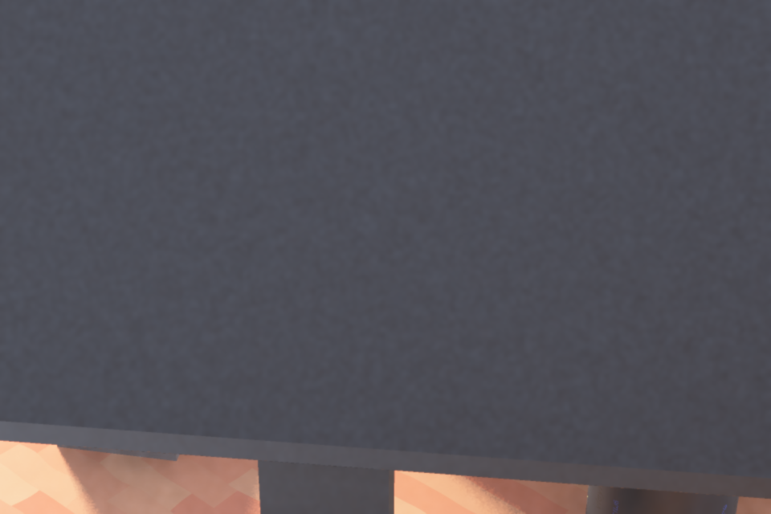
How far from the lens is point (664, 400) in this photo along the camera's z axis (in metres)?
0.606

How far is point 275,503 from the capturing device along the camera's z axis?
0.671 meters

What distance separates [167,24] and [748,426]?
0.267 metres

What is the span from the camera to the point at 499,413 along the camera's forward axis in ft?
2.029

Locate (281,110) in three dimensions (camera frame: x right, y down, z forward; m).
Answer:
(-0.037, -0.051, 0.555)

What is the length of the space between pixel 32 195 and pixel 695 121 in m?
0.242

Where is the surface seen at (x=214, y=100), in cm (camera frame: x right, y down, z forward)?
(-6.0, -5.5, 55.6)

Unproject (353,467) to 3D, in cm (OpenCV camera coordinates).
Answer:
(-1.3, 8.7, 65.5)

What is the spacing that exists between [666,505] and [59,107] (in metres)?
0.352

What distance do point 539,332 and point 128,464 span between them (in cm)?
33.5

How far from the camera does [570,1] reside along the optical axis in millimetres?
521

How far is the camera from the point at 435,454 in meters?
0.634

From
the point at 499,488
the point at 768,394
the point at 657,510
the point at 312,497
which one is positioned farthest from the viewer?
the point at 499,488

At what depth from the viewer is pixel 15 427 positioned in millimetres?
650

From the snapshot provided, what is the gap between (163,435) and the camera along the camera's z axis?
25.35 inches

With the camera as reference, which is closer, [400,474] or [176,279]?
[176,279]

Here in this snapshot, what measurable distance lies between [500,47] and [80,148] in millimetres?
158

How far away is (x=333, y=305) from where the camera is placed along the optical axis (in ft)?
1.964

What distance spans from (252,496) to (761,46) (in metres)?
0.415

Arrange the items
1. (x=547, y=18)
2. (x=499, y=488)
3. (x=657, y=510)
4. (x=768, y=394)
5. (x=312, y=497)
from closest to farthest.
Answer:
1. (x=547, y=18)
2. (x=768, y=394)
3. (x=312, y=497)
4. (x=657, y=510)
5. (x=499, y=488)

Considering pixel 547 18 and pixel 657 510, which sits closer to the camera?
pixel 547 18

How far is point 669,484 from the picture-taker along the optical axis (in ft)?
2.065

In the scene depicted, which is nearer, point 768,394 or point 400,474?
point 768,394
